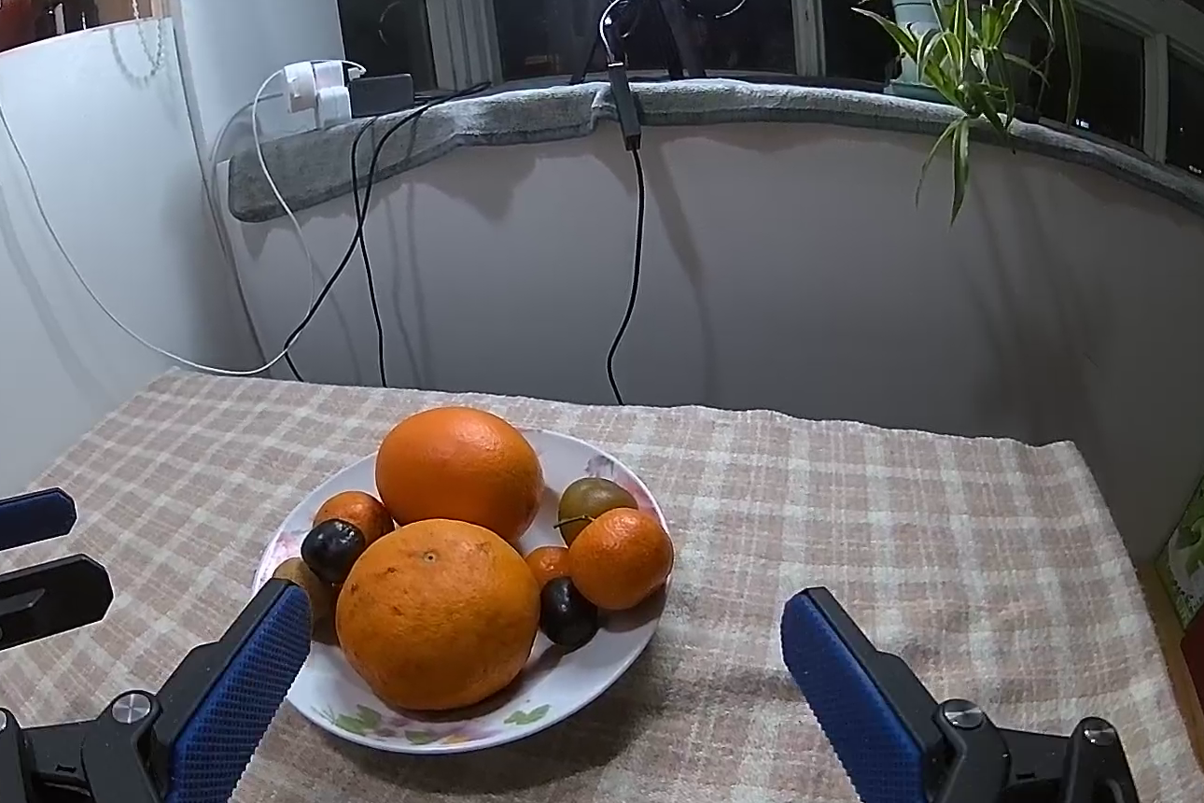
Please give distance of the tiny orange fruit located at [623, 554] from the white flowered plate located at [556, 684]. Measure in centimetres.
Estimated: 5.2 centimetres.

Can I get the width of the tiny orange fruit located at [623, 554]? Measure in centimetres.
Close to 3.5 centimetres.

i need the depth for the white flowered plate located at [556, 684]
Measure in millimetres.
186 millimetres, roughly.

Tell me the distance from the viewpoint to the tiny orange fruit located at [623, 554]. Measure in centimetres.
Roughly 18.6 centimetres from the viewpoint.

